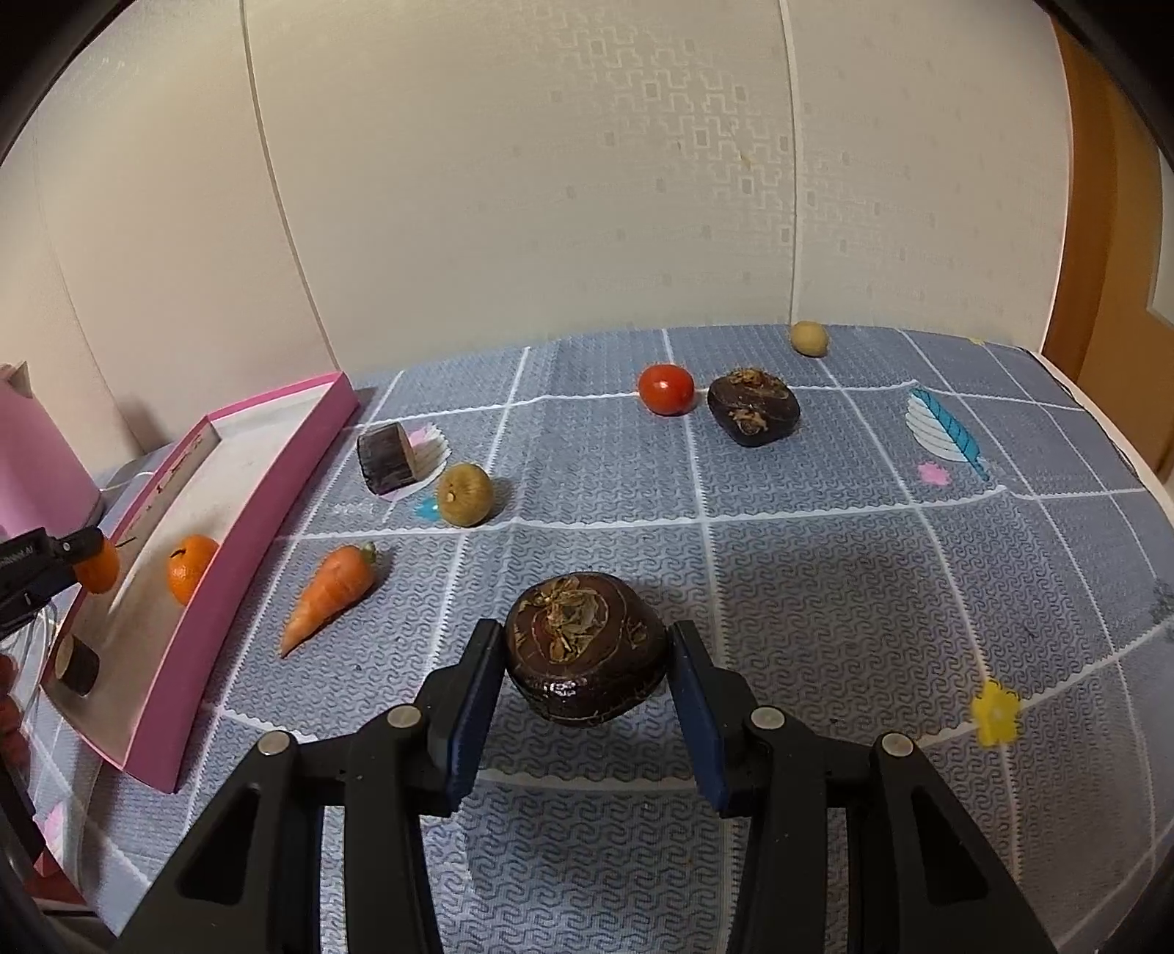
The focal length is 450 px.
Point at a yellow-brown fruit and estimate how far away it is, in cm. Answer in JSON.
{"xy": [464, 494], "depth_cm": 18.5}
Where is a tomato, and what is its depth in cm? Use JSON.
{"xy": [665, 390], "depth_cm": 22.5}
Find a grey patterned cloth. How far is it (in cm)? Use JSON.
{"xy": [843, 585], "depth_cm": 14.8}
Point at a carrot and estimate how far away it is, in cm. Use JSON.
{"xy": [330, 599], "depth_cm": 16.1}
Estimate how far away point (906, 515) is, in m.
0.164
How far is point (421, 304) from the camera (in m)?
0.309
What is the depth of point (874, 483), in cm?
18.2
